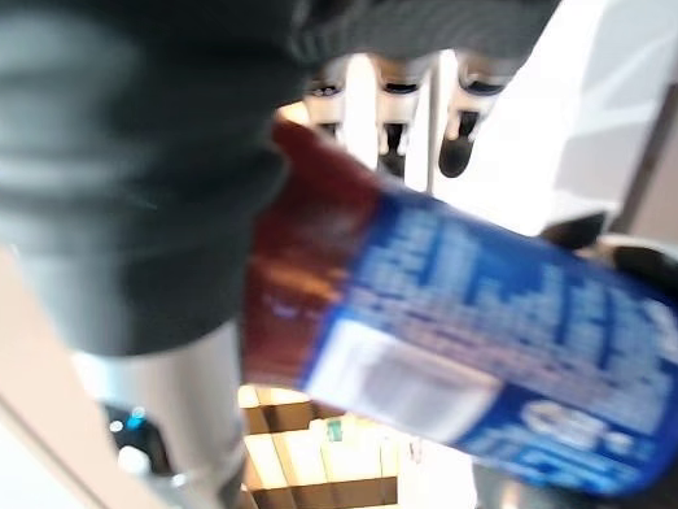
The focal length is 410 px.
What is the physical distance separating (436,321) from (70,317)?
0.066 meters

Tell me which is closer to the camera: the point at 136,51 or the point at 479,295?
the point at 136,51

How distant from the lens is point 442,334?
86 mm

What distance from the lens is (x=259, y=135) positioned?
5.8cm

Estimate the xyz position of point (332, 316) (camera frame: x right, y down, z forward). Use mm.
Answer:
(-1, 13, 86)

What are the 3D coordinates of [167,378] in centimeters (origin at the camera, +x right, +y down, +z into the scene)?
(-2.8, 2.1, 6.6)

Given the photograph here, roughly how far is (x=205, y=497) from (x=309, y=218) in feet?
0.210

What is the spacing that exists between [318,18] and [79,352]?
6.3 centimetres

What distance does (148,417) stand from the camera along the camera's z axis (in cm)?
6.9

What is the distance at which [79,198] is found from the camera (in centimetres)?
4.9

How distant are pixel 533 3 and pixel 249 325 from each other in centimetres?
8.3

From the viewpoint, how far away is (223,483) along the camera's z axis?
3.36 inches

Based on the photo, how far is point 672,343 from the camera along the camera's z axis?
0.094m

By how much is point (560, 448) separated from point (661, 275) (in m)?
0.052

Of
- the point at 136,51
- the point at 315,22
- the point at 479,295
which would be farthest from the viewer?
the point at 479,295

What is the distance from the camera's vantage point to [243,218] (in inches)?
2.40

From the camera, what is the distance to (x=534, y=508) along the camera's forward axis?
10.1 cm

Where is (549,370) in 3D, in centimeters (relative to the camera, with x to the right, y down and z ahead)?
(4.5, 2.5, 8.7)

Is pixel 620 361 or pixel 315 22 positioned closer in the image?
pixel 315 22

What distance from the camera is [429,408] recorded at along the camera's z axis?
0.298ft

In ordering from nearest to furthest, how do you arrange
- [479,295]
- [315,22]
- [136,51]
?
[136,51]
[315,22]
[479,295]

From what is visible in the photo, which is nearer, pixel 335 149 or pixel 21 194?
pixel 21 194

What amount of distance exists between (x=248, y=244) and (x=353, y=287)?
0.028 metres
